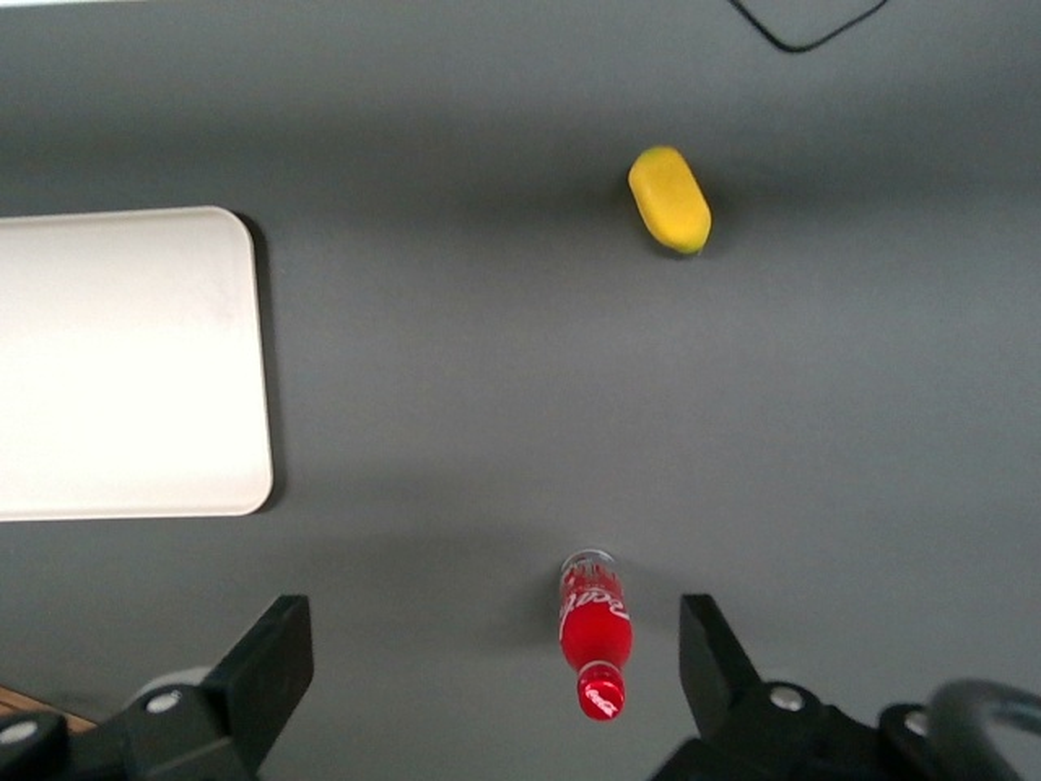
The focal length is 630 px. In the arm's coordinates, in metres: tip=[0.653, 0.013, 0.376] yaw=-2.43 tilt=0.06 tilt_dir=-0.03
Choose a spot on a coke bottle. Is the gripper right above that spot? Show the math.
Coke bottle: at (597, 633)
Where the gripper would land: (540, 414)
Error right in the picture ≈ 0.040 m
Error up in the picture ≈ -0.131 m
Picture right, in the arm's axes = (cos(yaw), sin(yaw)) = (cos(-2.43), sin(-2.43)) = (-0.757, -0.653)
Picture up, in the arm's axes = (-sin(yaw), cos(yaw)) = (0.653, -0.757)
Move = error right × picture right + error up × picture up = 0.040 × (-0.757, -0.653) + (-0.131) × (0.653, -0.757) = (-0.116, 0.073) m
Target = tip + move = (0.653, 0.013) + (-0.116, 0.073) = (0.537, 0.086) m
Distance to move = √((-0.116)² + 0.073²) = 0.137 m
Lined up (within 0.02 m)? 0.137 ≥ 0.02, so no
